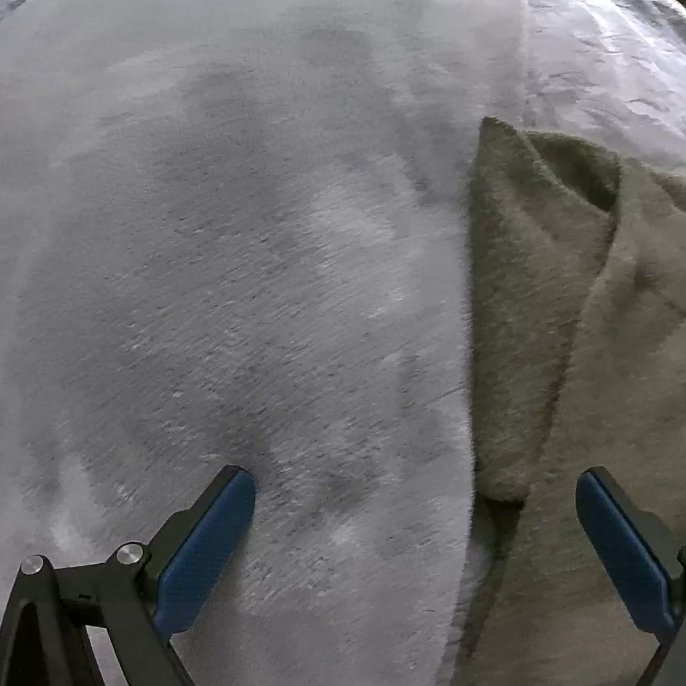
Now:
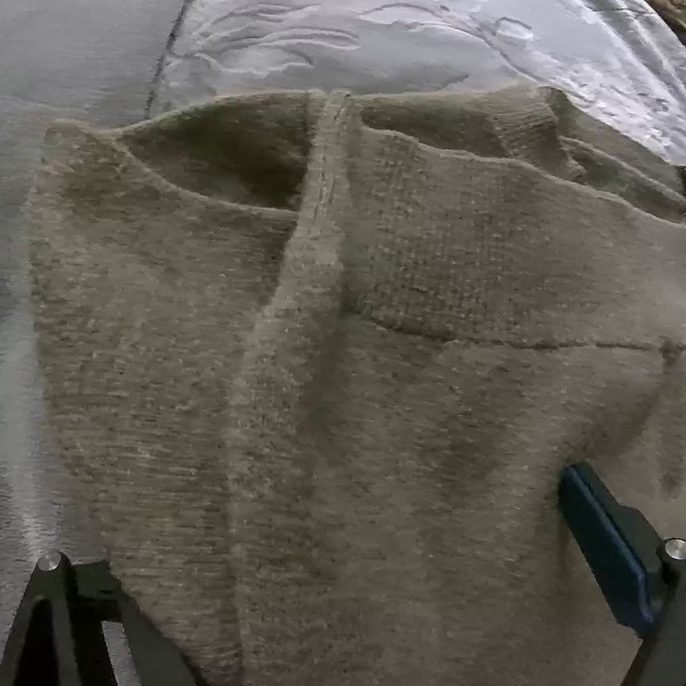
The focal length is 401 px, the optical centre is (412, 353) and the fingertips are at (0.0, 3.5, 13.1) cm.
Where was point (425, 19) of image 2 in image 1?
[659, 116]
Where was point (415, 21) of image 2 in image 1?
[654, 117]
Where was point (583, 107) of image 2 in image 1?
out of view
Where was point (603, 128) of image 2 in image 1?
out of view
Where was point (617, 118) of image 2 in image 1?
out of view
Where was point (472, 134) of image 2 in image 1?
out of view
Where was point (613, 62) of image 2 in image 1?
out of view
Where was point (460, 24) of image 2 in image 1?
[677, 124]
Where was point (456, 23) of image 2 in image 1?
[675, 123]
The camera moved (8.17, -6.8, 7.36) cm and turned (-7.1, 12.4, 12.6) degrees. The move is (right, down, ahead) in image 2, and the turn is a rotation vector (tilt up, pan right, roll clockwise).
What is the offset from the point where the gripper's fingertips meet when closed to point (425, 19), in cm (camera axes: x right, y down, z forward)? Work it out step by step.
Match in image 1: (659, 116)
Lens distortion: too large to triangulate
Depth ≈ 14.0 cm
Right of the camera ≈ 0.6 cm
Down from the camera ≈ -15.8 cm
Offset = (right, down, depth) - fingertips = (0.6, -15.8, 14.0) - (0.0, 3.5, 13.1) = (0.6, -19.3, 0.9) cm
Between the fingers? no
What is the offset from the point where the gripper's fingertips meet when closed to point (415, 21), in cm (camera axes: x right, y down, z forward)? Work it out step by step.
Match in image 1: (654, 117)
Lens distortion: too large to triangulate
Depth ≈ 13.8 cm
Right of the camera ≈ 0.1 cm
Down from the camera ≈ -15.3 cm
Offset = (right, down, depth) - fingertips = (0.1, -15.3, 13.8) - (0.0, 3.5, 13.1) = (0.1, -18.8, 0.7) cm
Between the fingers? no
